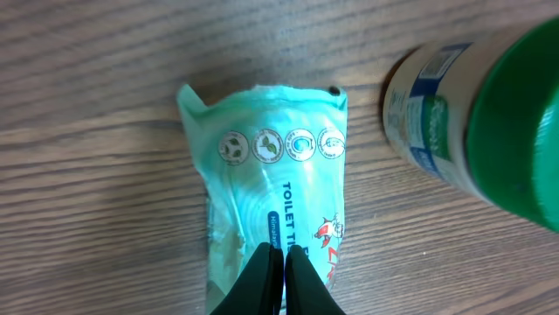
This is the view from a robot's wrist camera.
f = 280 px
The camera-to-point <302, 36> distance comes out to 13 centimetres.
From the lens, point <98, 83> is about 13 centimetres away.
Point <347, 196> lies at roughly 16 centimetres from the camera.
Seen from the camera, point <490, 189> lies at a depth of 9 centimetres.
